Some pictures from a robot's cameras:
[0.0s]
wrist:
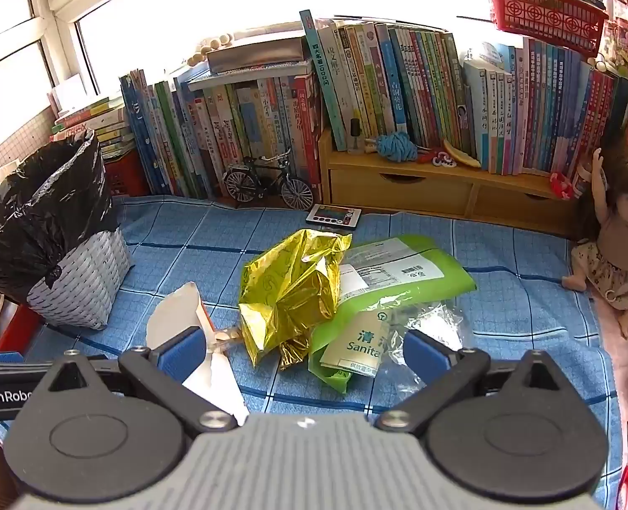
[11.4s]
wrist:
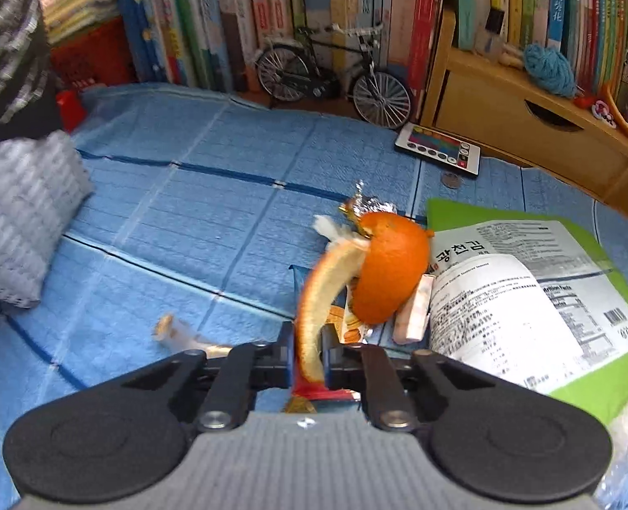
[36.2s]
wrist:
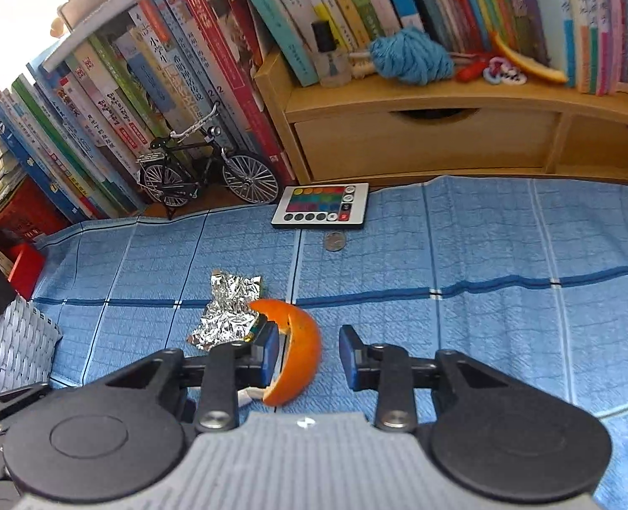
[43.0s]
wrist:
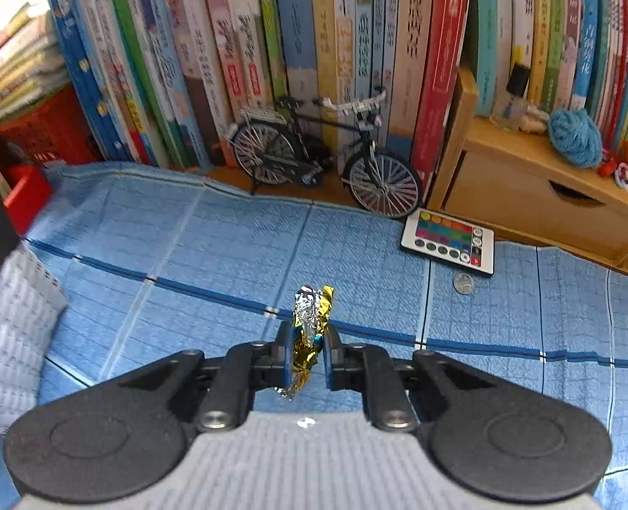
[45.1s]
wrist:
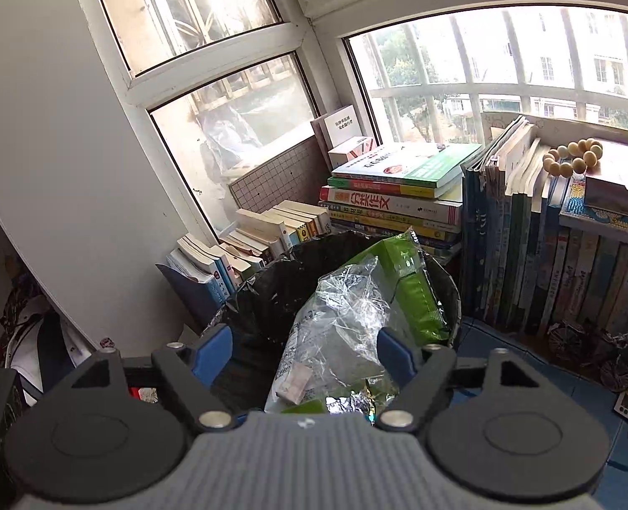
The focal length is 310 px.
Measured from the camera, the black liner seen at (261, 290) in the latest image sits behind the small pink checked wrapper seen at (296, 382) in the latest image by 91 mm.
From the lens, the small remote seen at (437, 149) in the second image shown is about 267 mm away.
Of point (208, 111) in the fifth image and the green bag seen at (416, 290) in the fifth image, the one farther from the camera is point (208, 111) in the fifth image.
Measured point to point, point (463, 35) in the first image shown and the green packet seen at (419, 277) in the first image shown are 364 mm apart.
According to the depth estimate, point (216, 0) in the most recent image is 478 mm from the camera.
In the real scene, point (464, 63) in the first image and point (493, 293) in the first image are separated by 339 mm, point to point.
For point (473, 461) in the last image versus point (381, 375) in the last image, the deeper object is point (381, 375) in the last image.
